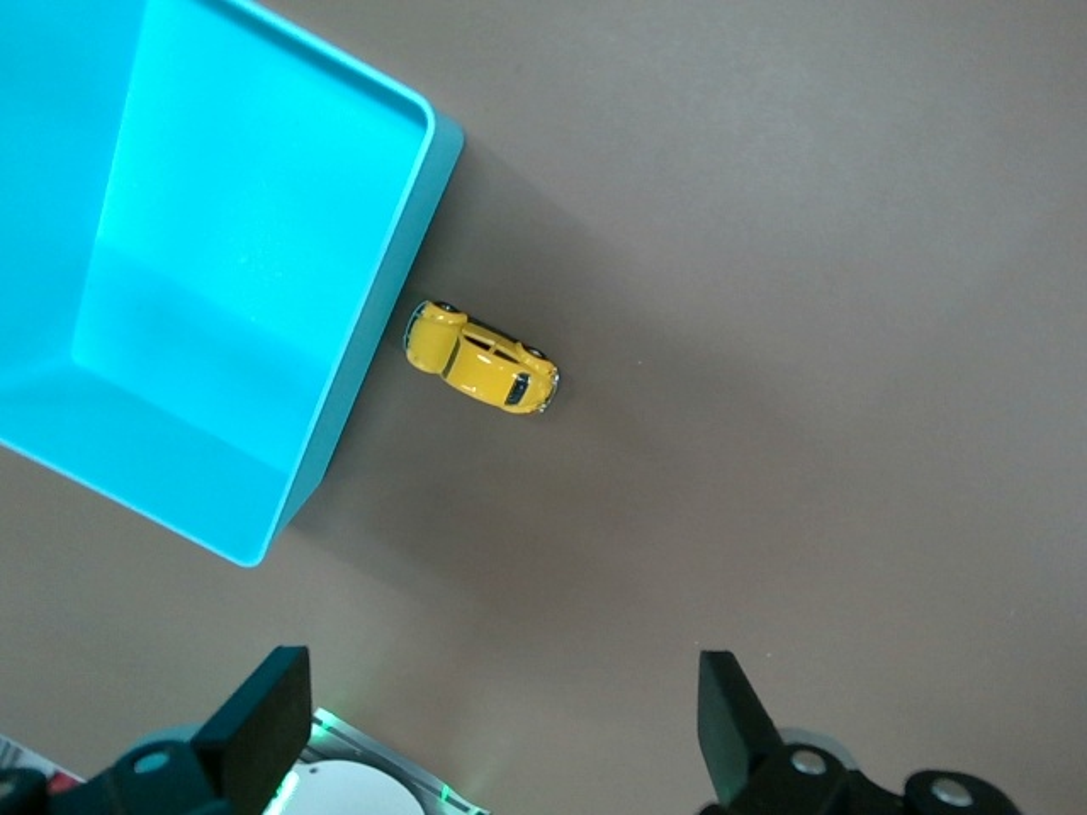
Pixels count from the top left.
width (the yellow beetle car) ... 49 mm.
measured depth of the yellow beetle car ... 441 mm.
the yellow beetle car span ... 111 mm.
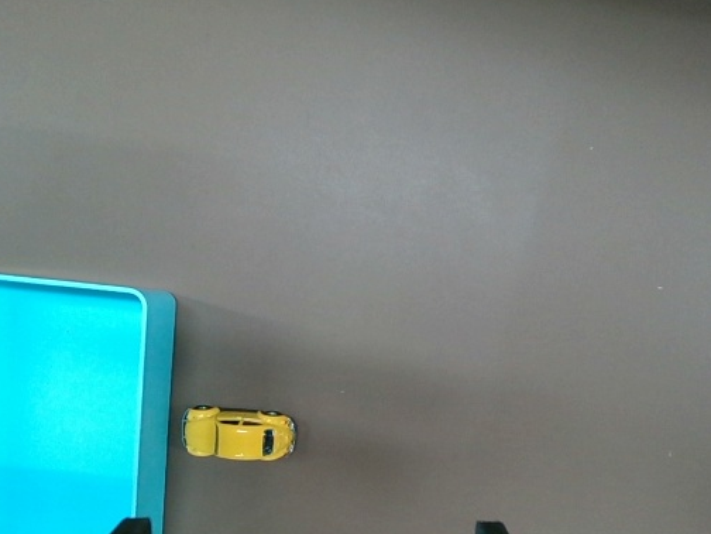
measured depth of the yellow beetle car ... 524 mm.
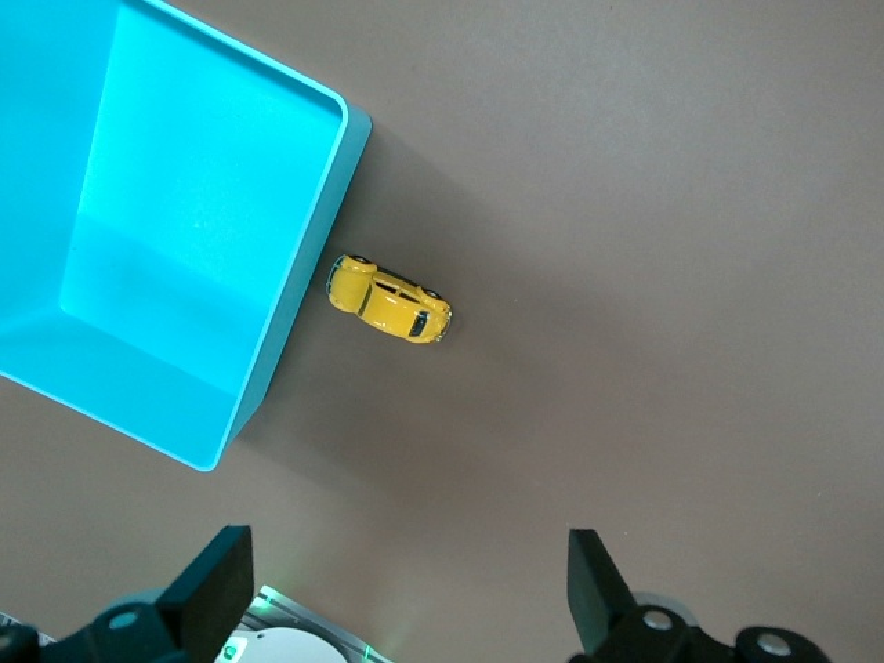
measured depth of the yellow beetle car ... 449 mm.
